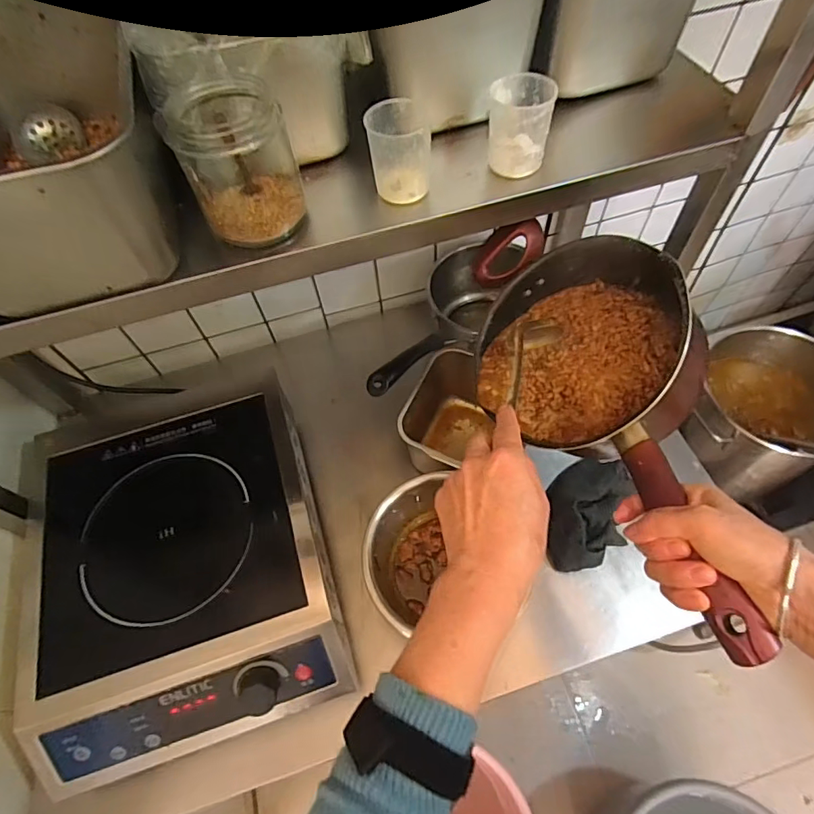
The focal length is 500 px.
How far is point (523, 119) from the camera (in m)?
0.401
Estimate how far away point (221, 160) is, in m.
0.350
